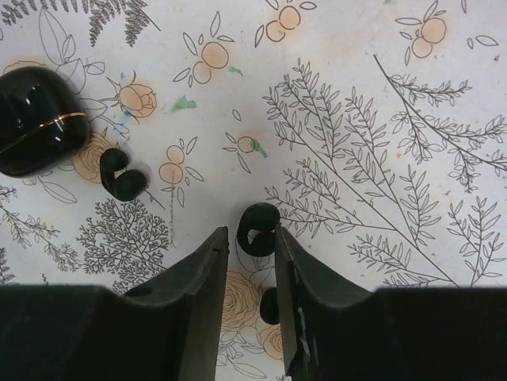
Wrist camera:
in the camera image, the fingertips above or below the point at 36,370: above
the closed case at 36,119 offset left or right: 9.6 centimeters left
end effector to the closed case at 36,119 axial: 3.2 centimeters
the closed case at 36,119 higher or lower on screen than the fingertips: higher
